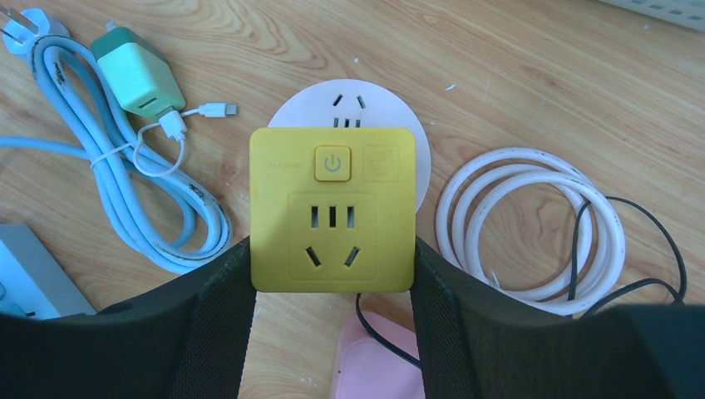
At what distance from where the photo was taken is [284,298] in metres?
0.234

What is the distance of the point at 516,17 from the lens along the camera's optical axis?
230mm

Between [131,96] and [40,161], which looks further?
[40,161]

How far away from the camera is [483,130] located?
228 mm

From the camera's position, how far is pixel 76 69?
239 mm

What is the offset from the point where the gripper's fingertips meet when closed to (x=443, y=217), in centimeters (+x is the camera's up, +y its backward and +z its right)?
(0.7, -7.2, 6.4)

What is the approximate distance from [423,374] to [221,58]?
23.0 centimetres

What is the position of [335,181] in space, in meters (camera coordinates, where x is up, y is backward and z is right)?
(0.005, -0.124, -0.005)

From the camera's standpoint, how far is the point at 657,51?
22.1 cm

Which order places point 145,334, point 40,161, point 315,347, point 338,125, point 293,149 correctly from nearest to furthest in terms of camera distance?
point 145,334
point 293,149
point 338,125
point 315,347
point 40,161

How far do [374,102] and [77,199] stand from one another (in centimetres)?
21.8

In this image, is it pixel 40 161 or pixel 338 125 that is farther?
pixel 40 161

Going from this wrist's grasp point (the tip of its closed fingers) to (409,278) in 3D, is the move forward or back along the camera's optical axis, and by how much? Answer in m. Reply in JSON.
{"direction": "back", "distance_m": 0.022}

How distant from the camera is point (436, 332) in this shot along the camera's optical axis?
0.098m

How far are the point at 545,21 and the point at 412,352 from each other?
0.219 m

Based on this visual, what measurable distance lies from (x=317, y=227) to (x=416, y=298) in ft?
0.142

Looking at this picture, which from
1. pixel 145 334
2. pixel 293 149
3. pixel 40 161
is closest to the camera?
pixel 145 334

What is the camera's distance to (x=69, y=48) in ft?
0.749

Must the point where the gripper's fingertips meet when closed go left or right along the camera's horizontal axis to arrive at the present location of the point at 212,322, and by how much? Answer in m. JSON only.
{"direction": "left", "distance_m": 0.030}

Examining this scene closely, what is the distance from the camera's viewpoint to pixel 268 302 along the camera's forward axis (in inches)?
9.24

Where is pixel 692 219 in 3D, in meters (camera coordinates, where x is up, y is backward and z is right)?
(-0.014, -0.215, 0.208)

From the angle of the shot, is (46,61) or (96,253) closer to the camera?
(46,61)

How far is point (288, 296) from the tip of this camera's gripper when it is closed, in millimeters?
102

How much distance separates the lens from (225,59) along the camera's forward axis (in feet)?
0.804

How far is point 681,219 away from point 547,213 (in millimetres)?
79

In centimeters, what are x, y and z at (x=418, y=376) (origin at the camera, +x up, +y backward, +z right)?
(-9.0, -17.9, 3.5)

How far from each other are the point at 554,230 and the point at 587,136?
2.47 inches
